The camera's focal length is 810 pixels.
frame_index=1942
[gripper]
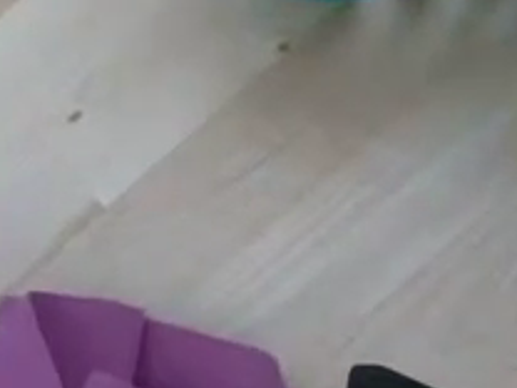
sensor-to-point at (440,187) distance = 12.3 inches
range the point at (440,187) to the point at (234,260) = 3.0 inches
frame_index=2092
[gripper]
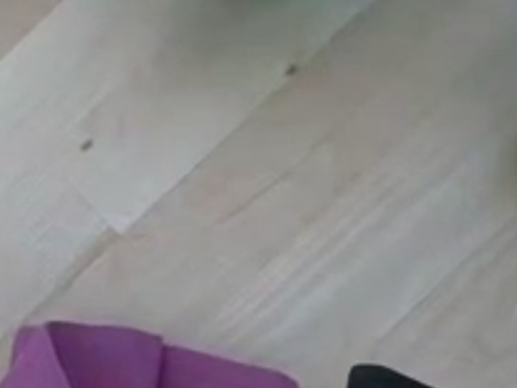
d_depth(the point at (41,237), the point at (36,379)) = 3.0 inches
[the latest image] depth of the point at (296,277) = 12.1 inches
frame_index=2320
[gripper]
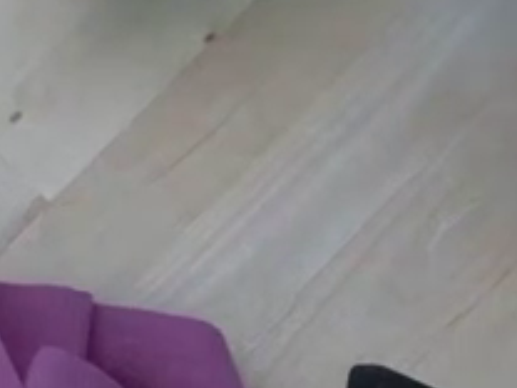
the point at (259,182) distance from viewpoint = 12.5 inches
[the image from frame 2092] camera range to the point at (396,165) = 12.5 inches
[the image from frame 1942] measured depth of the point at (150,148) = 12.5 inches
